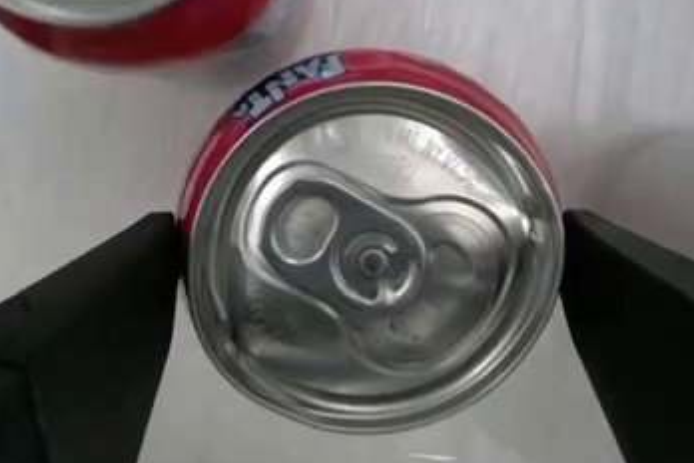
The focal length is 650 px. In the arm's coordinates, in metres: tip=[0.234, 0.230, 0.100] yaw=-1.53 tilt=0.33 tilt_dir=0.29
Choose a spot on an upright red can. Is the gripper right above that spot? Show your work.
Upright red can: pixel (361, 244)
Where the gripper would land: (370, 255)
Error right in the image ≈ -0.002 m
Error up in the image ≈ 0.004 m
Image right, in the arm's axes = (cos(yaw), sin(yaw)) = (cos(-1.53), sin(-1.53)) = (0.041, -0.999)
Image up, in the arm's axes = (-sin(yaw), cos(yaw)) = (0.999, 0.041)
Move = error right · image right + error up · image up = -0.002 · (0.041, -0.999) + 0.004 · (0.999, 0.041) = (0.004, 0.002) m
New position = tip + move = (0.234, 0.230) + (0.004, 0.002) = (0.238, 0.232) m
Length of the move = √(0.004² + 0.002²) = 0.004 m
Lined up (within 0.02 m)? 0.004 < 0.02, so yes
